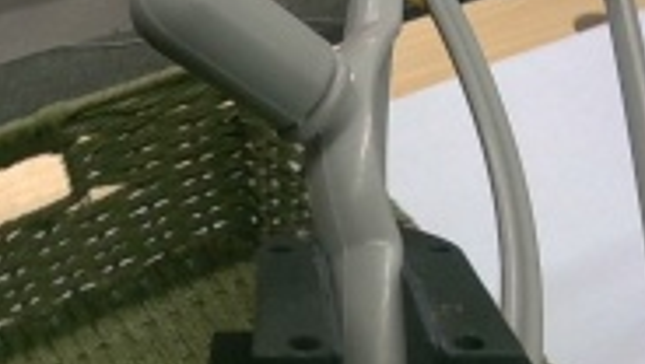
Operator: Answer this for the image: the spot at [1, 120] closer to the camera than the spot at [636, 302]? Reply YES or NO.
Robot: NO
Operator: Which is further off, the spot at [240, 172] or the spot at [89, 57]?
Robot: the spot at [89, 57]
Operator: nearer the camera? the spot at [639, 306] or the spot at [534, 145]
Robot: the spot at [639, 306]
Operator: Say the depth of the spot at [418, 82]. Report lengths in centimetres.
Robot: 56.4 centimeters
Operator: Let me check the distance from the spot at [1, 120] to the spot at [639, 306]. Report lengths in centimetres.
Robot: 141.5 centimeters
Operator: What's the straight distance from the spot at [240, 172] over to the spot at [636, 302] (centimetres)?
Robot: 22.1 centimeters
Operator: How far is the spot at [534, 145] from the spot at [418, 82] (centimetres)?
Robot: 10.5 centimeters
